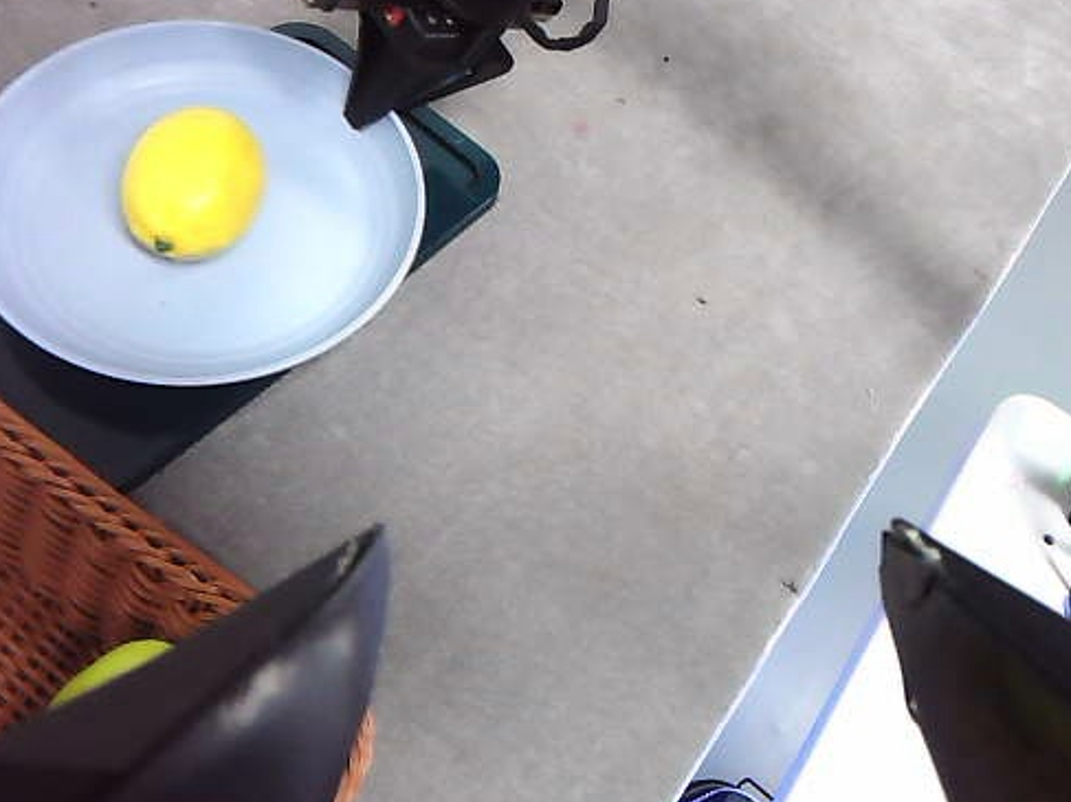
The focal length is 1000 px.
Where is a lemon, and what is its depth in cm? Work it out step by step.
Location: (194, 181)
Endpoints: (193, 108), (193, 260)
Size in the image = 260 - 108 = 152 px
Physical size ≈ 7.1 cm
Depth = focal length × physical size / size in the image = 1000 × 7.1 / 152 = 46.7 cm
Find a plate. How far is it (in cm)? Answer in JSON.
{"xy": [51, 288], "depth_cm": 44.8}
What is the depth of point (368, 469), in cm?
45.4
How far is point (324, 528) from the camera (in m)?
0.43
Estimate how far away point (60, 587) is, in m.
0.38
